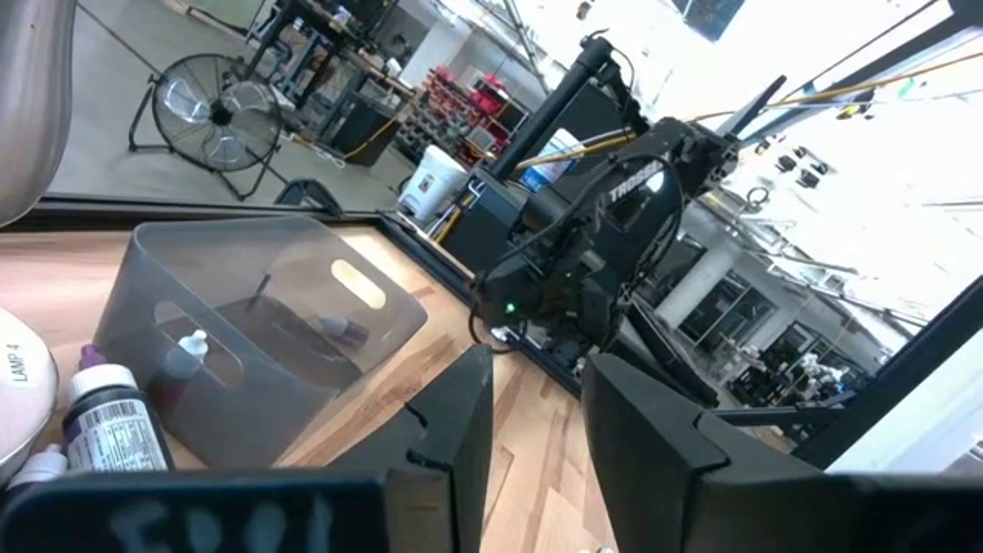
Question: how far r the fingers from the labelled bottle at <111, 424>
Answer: around 20.7 cm

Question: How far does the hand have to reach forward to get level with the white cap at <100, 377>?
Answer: around 10.1 cm

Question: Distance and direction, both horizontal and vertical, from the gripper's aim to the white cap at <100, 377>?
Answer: 19.2 cm to the left; 6.3 cm down

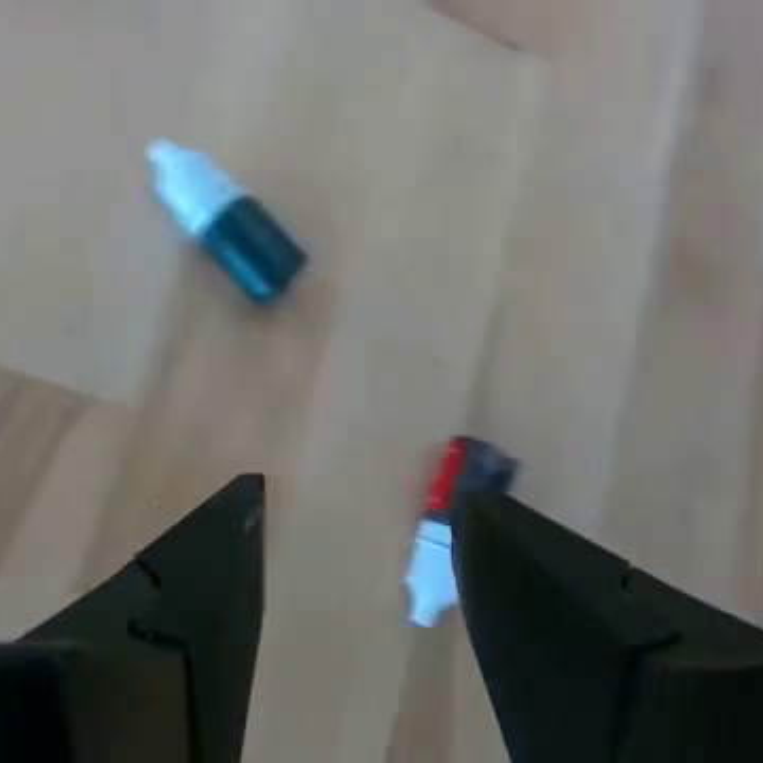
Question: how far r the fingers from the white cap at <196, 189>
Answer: around 10.0 cm

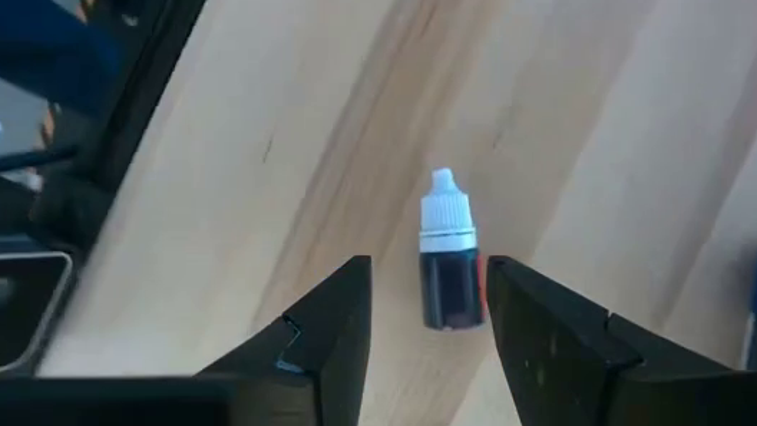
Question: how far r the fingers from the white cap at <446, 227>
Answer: around 2.2 cm

